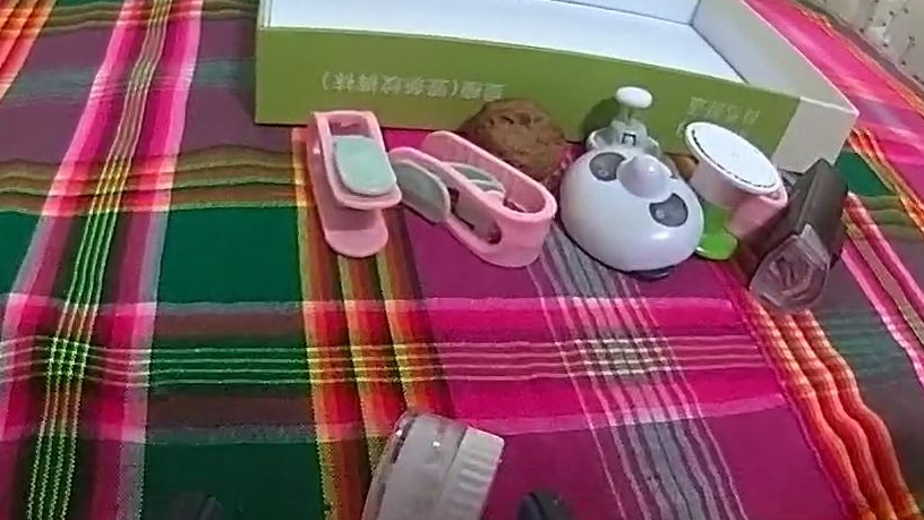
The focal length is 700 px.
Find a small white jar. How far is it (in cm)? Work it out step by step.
Position in the image: (433, 493)
Endpoints: (374, 472), (484, 509)
Apparent span = √((484 − 374)² + (509 − 472)²) = 116 px
Real span ≈ 1.9 cm
Distance = focal length × real span / apparent span = 700 × 1.9 / 116 = 11.5 cm
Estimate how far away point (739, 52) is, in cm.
30.3
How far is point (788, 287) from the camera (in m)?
0.18
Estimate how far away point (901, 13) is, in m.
0.71
